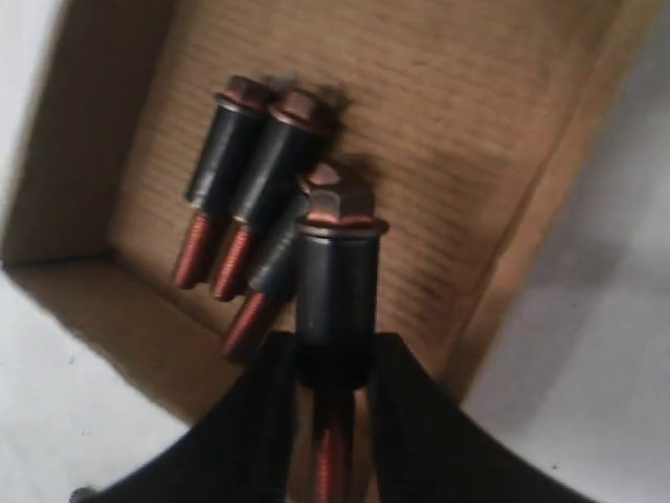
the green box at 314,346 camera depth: no green box in this image
pixel 123,241 depth value: 20.2 cm
